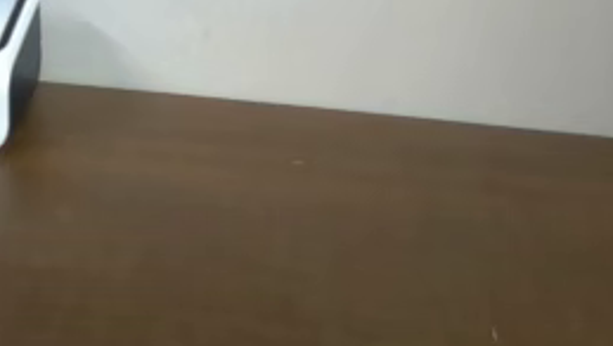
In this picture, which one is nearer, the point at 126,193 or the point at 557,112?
the point at 126,193

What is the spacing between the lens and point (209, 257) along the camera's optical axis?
1.423ft

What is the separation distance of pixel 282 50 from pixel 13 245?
0.282m

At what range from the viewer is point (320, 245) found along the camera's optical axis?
1.506ft

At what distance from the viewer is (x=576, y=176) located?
57.8 centimetres

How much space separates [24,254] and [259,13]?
11.07 inches

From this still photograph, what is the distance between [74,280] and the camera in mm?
397

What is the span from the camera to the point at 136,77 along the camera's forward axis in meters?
0.627

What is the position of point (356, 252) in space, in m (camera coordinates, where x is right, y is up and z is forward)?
(0.026, -0.046, 0.456)

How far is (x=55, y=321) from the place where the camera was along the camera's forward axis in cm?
36.6

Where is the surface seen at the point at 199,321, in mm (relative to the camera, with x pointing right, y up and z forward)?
(-54, -74, 382)

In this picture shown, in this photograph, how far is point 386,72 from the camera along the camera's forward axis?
0.623m

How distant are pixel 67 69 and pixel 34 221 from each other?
21.8cm

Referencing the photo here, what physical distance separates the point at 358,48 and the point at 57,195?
26.6 centimetres

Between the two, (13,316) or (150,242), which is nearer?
(13,316)

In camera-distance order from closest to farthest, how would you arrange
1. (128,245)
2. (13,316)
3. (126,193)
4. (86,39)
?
1. (13,316)
2. (128,245)
3. (126,193)
4. (86,39)

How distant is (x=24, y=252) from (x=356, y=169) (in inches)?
9.35

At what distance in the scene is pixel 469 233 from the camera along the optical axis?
49.1 centimetres

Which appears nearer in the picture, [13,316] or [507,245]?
[13,316]

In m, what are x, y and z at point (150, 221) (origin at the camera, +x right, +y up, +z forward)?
(-0.095, -0.029, 0.459)

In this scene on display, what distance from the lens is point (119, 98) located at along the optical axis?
61.2 cm

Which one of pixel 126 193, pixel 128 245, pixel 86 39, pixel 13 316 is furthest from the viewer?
pixel 86 39

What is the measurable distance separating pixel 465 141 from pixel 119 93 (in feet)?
0.897
